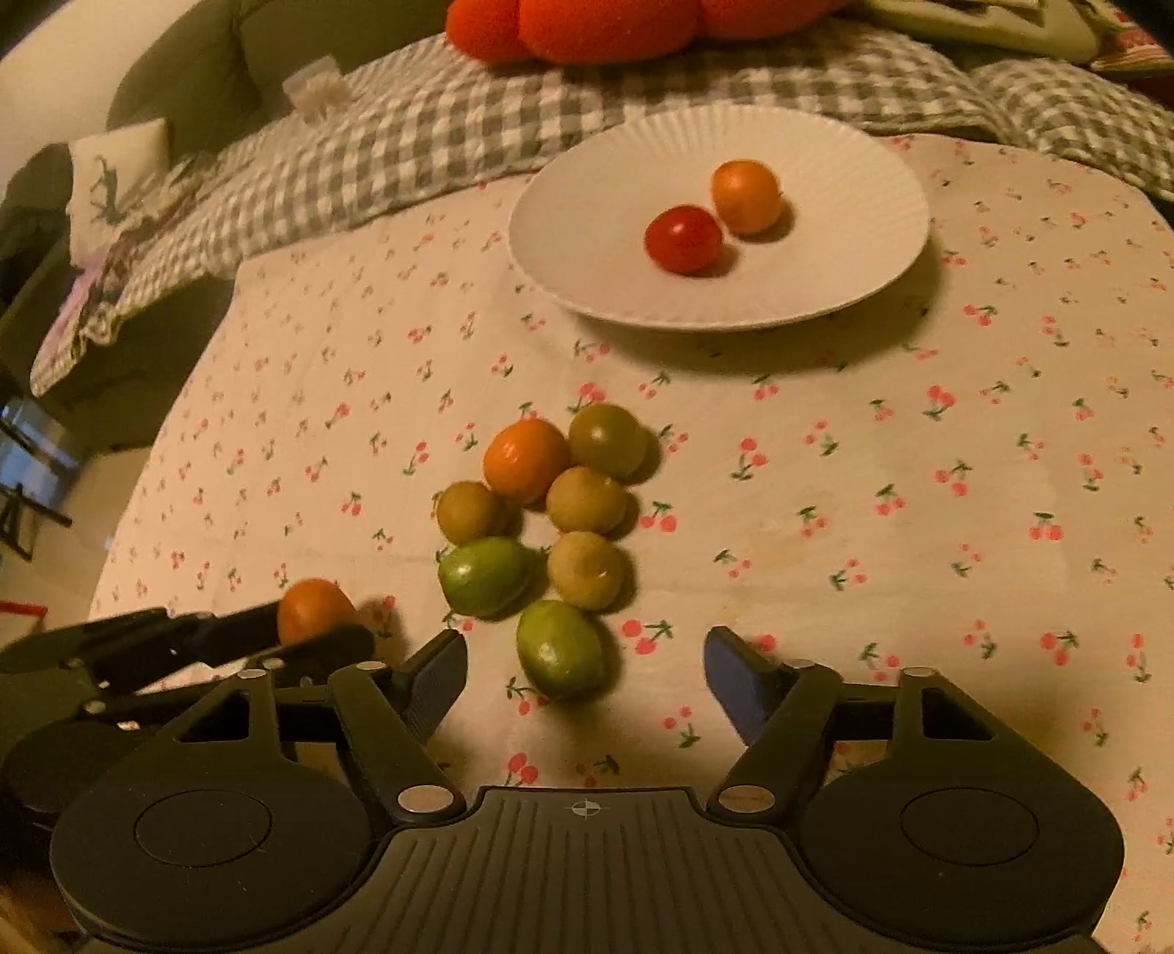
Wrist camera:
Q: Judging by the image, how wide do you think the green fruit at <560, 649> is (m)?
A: 0.028 metres
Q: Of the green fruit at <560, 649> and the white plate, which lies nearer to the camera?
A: the green fruit
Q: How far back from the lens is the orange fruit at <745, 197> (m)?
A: 0.235 metres
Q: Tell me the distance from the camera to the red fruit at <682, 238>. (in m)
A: 0.236 metres
